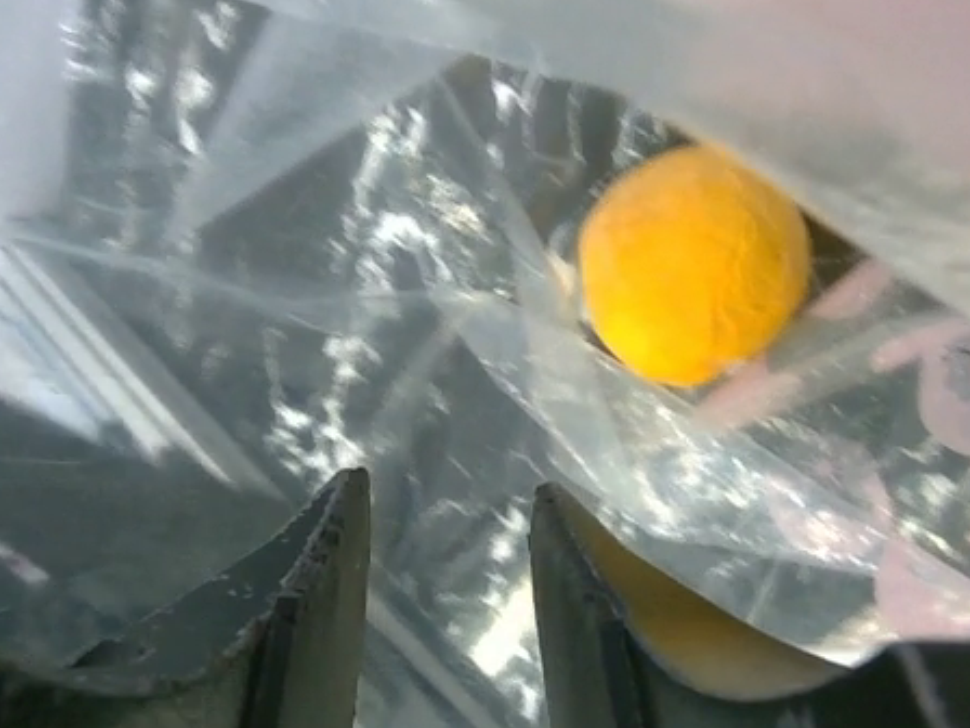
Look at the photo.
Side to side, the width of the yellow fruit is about 6.0 cm.
